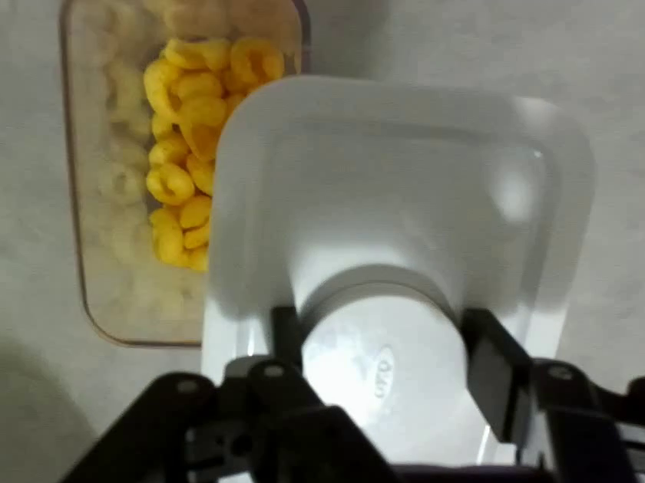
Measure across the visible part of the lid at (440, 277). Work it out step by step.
Real size ≈ 10.9 cm
Opposite edges: (211, 254), (568, 290)
Size in pixels = √((568 − 211)² + (290 − 254)²) = 359 px
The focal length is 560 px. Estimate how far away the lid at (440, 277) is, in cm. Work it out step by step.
Depth = focal length × real size ÷ size in pixels = 560 × 10.9 ÷ 359 = 17.0 cm
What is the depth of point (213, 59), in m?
0.331
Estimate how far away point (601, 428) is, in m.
0.098
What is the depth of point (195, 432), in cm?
10.9
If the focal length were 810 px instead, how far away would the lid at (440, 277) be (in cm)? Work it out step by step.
Depth = focal length × real size ÷ size in pixels = 810 × 10.9 ÷ 359 = 24.6 cm
